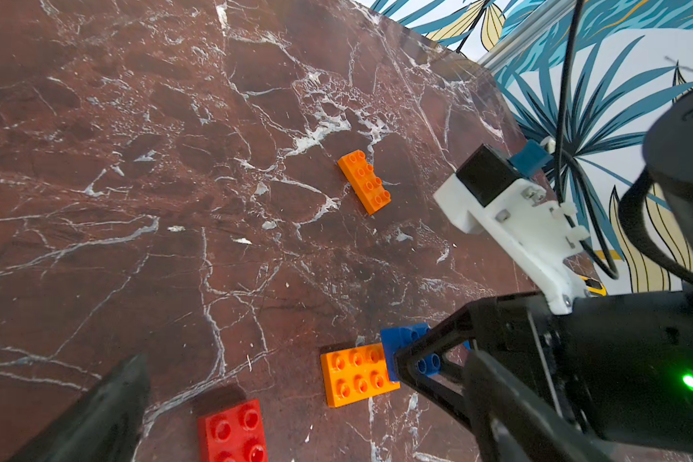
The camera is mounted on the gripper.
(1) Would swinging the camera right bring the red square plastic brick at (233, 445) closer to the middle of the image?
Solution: no
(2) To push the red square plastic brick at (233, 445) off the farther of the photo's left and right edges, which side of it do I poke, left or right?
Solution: left
